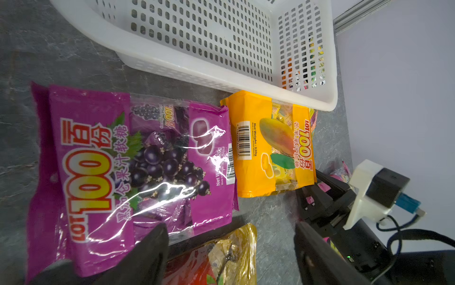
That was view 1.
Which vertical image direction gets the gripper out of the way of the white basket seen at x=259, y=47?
Down.
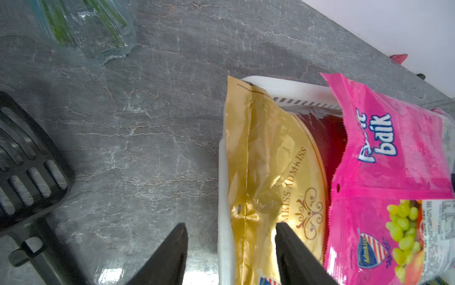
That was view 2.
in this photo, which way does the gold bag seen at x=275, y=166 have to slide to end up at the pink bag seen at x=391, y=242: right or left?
Right.
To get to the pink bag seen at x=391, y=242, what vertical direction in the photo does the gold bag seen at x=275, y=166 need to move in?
Down.
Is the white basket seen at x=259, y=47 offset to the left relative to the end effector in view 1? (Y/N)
N.
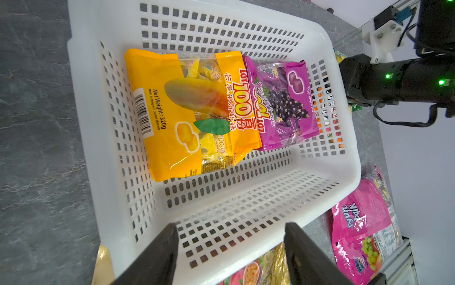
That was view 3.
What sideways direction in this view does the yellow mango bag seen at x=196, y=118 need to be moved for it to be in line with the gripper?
Right.
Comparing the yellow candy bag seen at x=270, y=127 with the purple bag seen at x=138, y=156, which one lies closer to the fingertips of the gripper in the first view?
The purple bag.
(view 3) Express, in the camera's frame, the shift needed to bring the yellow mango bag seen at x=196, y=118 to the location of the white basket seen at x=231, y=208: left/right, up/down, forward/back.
0.041 metres to the right, 0.115 metres down, 0.042 metres forward.
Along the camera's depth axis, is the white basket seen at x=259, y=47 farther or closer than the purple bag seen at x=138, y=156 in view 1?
Farther.
